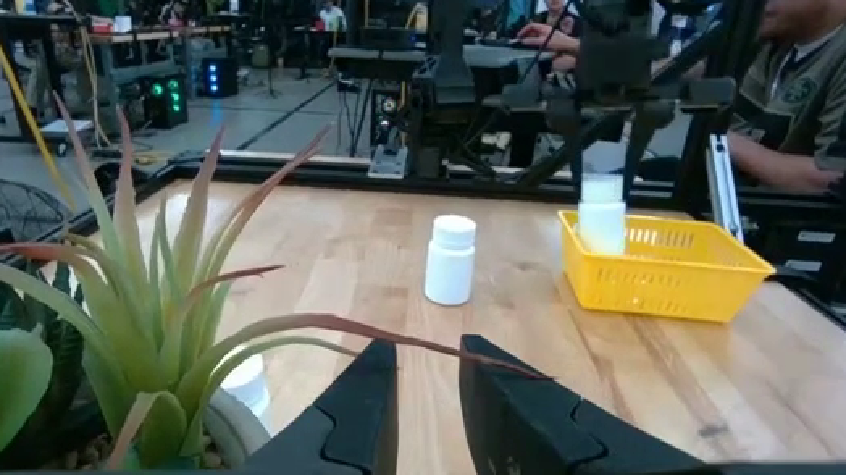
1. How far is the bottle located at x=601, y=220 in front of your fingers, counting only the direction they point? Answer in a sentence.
In the gripper's forward direction, the gap from the tips to the bottle located at x=601, y=220 measures 36.4 centimetres.
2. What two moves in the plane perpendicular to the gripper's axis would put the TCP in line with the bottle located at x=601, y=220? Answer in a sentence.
In the gripper's own frame, pointing the fingers straight at the bottle located at x=601, y=220 calls for a shift of 19.5 centimetres to the right and 7.2 centimetres down.
